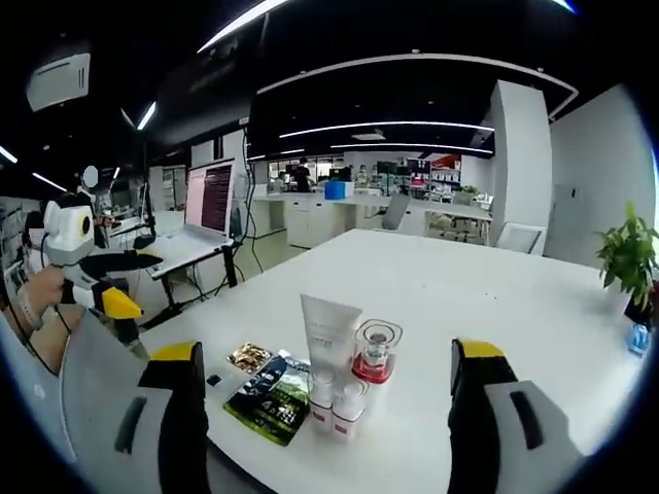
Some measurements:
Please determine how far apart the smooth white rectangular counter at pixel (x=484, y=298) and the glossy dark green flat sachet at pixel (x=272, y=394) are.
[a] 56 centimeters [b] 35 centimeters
[a]
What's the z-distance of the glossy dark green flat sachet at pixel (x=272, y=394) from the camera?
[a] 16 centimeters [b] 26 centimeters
[b]
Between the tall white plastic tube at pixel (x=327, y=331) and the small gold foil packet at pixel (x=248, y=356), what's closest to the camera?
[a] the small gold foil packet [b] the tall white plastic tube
[b]
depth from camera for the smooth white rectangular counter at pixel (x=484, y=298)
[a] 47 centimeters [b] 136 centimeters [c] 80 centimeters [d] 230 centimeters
[a]
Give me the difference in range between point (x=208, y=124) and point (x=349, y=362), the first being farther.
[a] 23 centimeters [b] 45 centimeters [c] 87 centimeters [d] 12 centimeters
[a]
